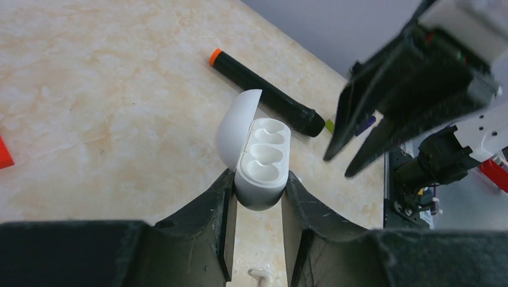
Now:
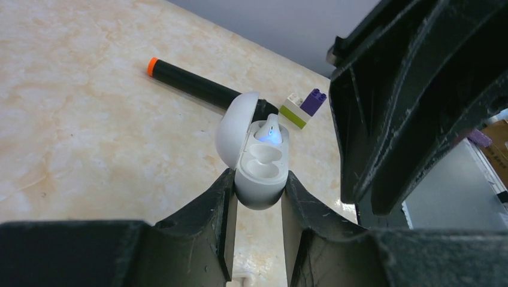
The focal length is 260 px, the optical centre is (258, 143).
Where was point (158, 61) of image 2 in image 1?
[221, 52]
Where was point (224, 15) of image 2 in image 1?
[288, 21]
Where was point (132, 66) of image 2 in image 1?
[197, 52]
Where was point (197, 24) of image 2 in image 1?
[261, 26]
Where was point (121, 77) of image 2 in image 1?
[185, 61]
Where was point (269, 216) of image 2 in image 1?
hidden
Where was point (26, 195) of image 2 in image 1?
[87, 148]
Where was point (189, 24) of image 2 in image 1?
[254, 24]
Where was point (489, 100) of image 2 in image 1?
moved
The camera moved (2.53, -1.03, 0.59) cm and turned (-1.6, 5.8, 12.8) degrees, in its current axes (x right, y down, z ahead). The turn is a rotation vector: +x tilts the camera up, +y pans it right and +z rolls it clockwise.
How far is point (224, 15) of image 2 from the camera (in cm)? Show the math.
In image 1: (288, 21)
Lens distortion: small
Corrected for the turn = (288, 21) rotated by (1.6, -5.8, -12.8) degrees = (233, 11)
Parallax in x = 233 - 224 = 9 px, too small to triangulate
Depth ≈ 71.8 cm
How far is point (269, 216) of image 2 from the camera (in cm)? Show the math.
In image 1: hidden, so can't triangulate
Depth ≈ 38.5 cm
